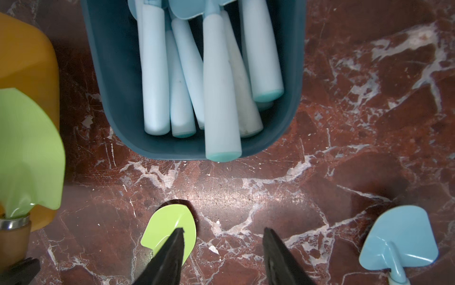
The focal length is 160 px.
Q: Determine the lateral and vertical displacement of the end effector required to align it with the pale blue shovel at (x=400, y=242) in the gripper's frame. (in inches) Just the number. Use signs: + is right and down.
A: [7.8, 3.3]
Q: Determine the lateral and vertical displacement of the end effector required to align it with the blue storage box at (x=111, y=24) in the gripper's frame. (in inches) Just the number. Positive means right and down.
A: [-4.2, -4.5]
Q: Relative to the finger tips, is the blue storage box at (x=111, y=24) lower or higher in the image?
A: higher
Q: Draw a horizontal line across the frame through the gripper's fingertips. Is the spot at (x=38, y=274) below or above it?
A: below
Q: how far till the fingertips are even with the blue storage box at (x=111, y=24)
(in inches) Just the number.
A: 4.7
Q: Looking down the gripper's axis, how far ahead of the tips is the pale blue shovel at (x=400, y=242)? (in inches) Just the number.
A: 2.0
